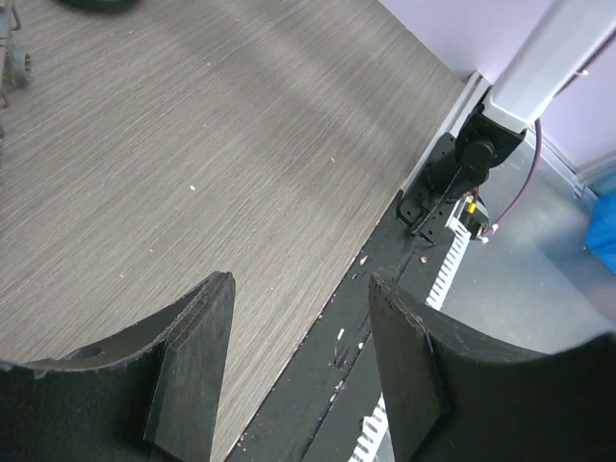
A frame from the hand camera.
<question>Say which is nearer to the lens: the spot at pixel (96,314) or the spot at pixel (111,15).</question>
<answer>the spot at pixel (96,314)</answer>
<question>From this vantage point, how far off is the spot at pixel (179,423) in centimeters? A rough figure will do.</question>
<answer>9 centimeters</answer>
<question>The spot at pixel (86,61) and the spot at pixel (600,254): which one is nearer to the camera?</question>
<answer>the spot at pixel (86,61)</answer>
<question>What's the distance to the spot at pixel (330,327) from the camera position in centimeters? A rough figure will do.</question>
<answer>41 centimeters</answer>
